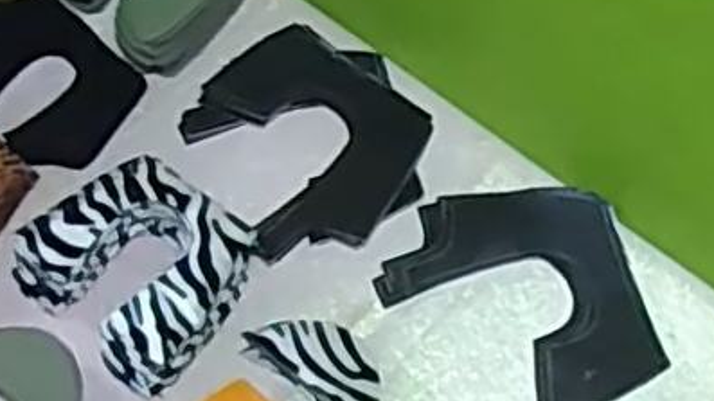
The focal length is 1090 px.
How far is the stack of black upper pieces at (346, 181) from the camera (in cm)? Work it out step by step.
Edge pixels: (214, 74), (367, 239)
Physical span ≈ 18.6 cm
Apparent span = sqrt((367 - 214)^2 + (239 - 74)^2) = 225 px
Distance = focal length * physical span / apparent span = 1090 * 18.6 / 225 = 90.1 cm
